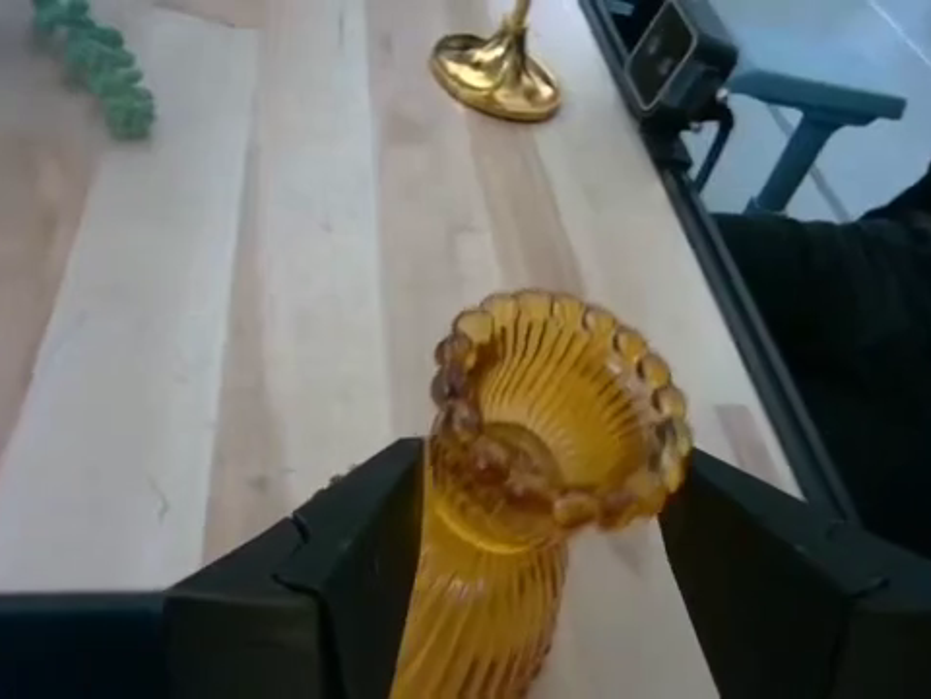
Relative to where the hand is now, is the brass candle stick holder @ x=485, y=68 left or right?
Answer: Left
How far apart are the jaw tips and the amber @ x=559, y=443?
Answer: 0.6 cm
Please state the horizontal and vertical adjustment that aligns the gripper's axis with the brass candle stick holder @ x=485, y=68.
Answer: Left by 1.1 cm, up by 8.5 cm
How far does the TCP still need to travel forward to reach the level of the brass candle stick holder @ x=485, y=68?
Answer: 27.0 cm
